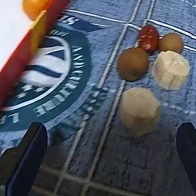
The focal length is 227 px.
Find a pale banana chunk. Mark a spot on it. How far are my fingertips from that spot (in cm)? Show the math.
Where the fingertips would meet: pixel (108, 127), depth: about 13.1 cm
Pale banana chunk: pixel (139, 111), depth: about 13.7 cm
Forward = object depth - fingertip depth = 13.7 - 13.1 = 0.6 cm
Right of the fingertips: about 1.9 cm
Down from the fingertips: about -0.8 cm
Distance = sqrt(forward^2 + right^2 + down^2) = sqrt(0.6^2 + 1.9^2 + (-0.8)^2) = 2.1 cm
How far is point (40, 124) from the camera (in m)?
0.107
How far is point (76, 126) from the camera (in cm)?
14.5
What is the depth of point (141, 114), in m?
0.136
